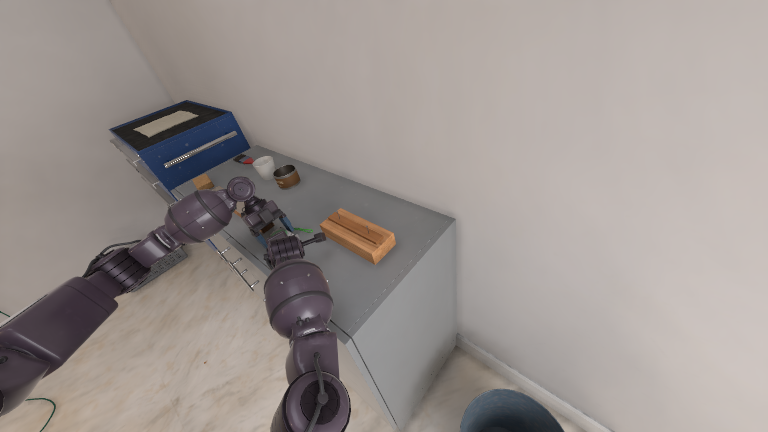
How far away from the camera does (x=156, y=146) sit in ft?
4.242

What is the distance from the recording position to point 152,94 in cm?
200.6

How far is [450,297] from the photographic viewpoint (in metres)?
1.040

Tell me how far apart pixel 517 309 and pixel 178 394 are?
162.5 centimetres

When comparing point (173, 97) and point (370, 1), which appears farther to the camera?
point (173, 97)

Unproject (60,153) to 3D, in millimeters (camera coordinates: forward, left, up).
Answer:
(1773, 2028, 392)

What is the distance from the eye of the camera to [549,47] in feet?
1.482

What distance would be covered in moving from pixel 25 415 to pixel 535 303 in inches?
97.54

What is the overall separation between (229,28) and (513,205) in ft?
3.763

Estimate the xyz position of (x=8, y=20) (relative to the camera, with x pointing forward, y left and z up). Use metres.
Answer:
(1.485, 1.972, 1.027)

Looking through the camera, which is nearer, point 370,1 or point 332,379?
point 332,379

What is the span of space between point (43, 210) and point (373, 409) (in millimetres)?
2370

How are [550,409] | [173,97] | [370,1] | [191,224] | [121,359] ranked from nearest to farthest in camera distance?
[370,1]
[191,224]
[550,409]
[121,359]
[173,97]

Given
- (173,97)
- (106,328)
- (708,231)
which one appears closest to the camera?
(708,231)

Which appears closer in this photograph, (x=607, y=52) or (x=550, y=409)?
(x=607, y=52)

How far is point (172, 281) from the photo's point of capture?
200.0 centimetres

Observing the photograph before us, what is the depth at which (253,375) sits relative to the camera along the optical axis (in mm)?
1398

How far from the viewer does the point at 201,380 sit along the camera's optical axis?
1.425 m

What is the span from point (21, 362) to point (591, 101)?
0.996 meters

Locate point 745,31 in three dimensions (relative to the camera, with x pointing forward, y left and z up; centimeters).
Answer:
(32.5, -41.6, 21.2)

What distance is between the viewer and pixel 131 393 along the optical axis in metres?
1.436

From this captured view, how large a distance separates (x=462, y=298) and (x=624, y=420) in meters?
0.587

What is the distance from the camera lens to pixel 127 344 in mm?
1664
